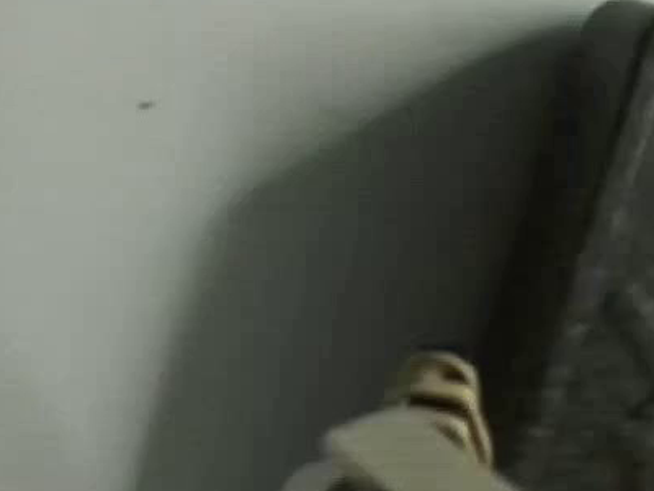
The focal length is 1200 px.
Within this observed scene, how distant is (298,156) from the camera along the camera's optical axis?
0.656 ft

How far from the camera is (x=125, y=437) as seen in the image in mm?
211

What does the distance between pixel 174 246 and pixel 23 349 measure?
0.029m

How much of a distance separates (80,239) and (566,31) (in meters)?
0.086

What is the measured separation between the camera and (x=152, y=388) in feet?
0.687

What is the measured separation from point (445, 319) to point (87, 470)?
0.215ft

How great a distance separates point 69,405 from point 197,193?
4.2 cm

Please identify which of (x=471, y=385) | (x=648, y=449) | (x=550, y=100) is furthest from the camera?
(x=550, y=100)

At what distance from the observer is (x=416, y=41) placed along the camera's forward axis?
0.196m

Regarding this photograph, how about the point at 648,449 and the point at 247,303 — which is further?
the point at 247,303

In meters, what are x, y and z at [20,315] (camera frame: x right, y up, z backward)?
(-0.048, -0.011, -0.202)

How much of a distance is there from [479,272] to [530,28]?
43 mm

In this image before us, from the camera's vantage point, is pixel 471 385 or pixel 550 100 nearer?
pixel 471 385

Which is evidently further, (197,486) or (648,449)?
(197,486)

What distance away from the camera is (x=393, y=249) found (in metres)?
0.207

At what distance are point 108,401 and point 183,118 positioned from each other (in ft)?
0.164

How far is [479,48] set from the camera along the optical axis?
0.198m

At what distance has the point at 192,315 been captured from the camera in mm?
206

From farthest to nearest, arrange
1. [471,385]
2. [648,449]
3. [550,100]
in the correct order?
[550,100] > [648,449] > [471,385]

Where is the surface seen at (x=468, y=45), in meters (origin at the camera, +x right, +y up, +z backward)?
(0.023, 0.033, -0.197)

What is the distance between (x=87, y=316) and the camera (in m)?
0.204

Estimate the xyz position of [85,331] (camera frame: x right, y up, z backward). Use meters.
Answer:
(-0.038, -0.014, -0.205)

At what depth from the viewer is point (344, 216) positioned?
204mm
